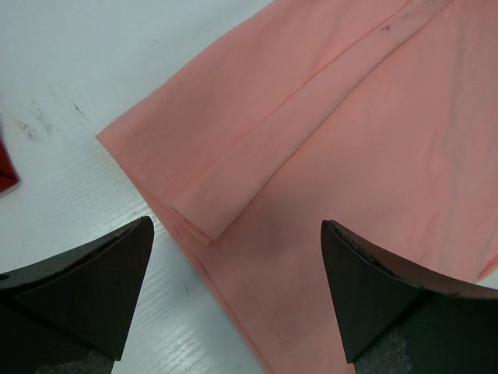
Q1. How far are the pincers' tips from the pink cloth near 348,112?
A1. ~15.9 cm

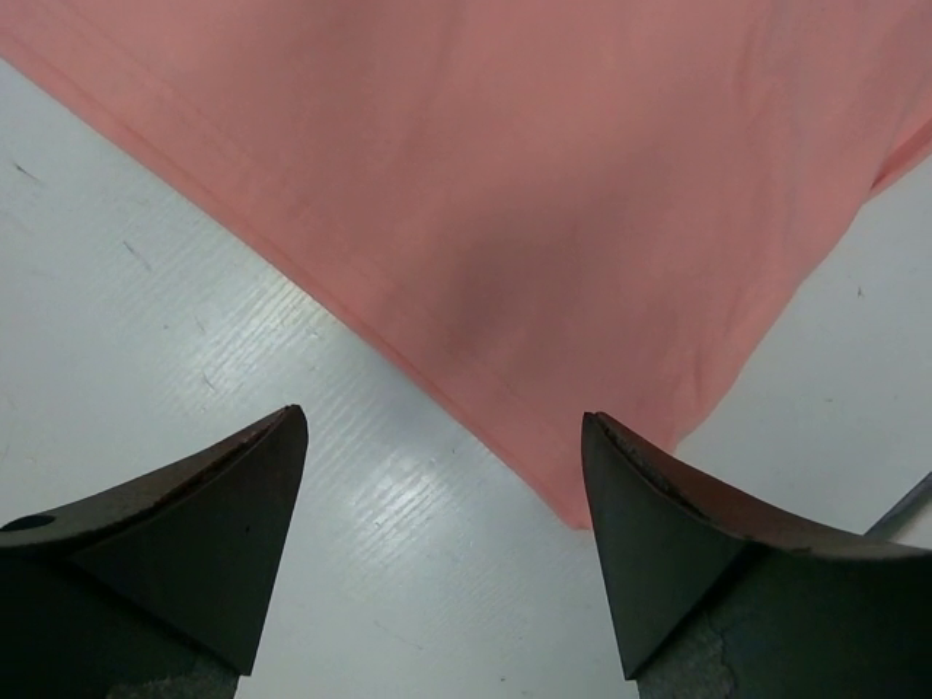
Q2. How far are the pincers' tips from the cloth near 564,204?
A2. ~16.1 cm

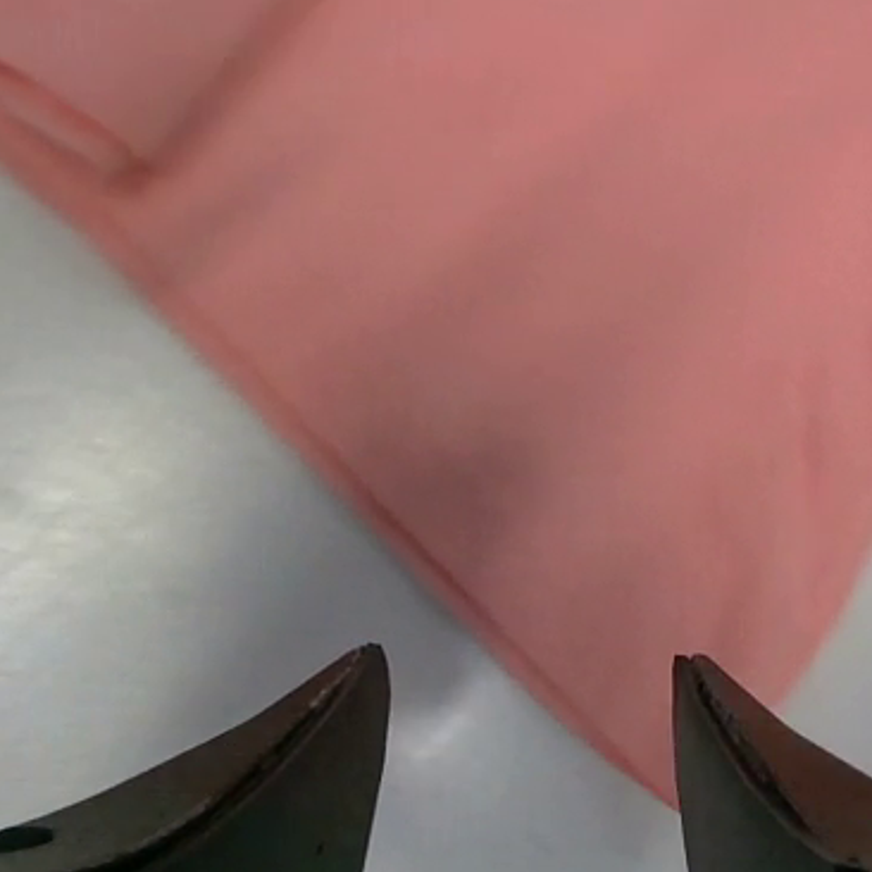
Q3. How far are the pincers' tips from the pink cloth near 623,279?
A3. ~12.1 cm

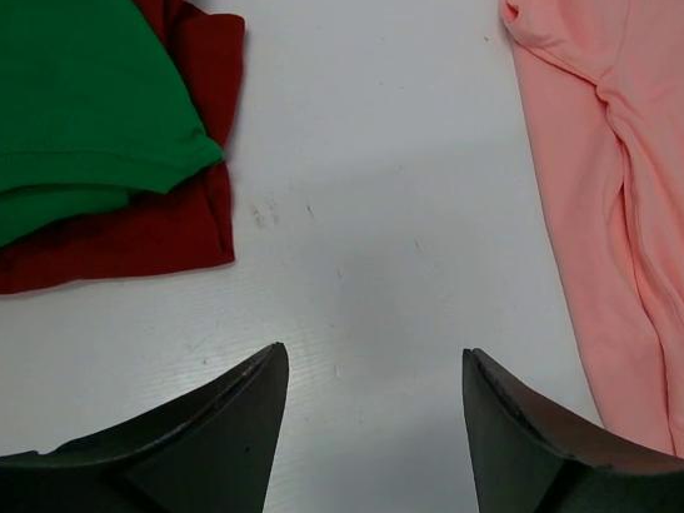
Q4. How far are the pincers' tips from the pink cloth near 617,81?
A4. ~39.7 cm

